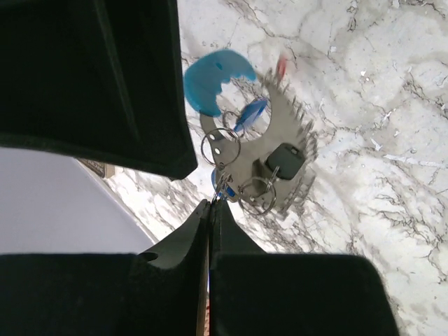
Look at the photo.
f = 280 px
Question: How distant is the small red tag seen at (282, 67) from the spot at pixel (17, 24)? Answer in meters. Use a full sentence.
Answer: Between the spot at pixel (17, 24) and the small red tag seen at (282, 67), the distance is 0.319 meters.

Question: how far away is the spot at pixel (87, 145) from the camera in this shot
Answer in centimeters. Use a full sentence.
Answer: Relative to the camera, the spot at pixel (87, 145) sits at a depth of 8.5 centimeters.

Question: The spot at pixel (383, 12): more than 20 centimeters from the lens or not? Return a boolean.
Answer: True

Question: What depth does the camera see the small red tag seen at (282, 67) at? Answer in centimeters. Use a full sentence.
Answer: The small red tag seen at (282, 67) is at a depth of 34.5 centimeters.

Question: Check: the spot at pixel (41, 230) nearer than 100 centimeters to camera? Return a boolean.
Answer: True

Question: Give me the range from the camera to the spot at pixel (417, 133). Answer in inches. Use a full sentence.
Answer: Along the camera's viewing axis, the spot at pixel (417, 133) is 12.5 inches out.

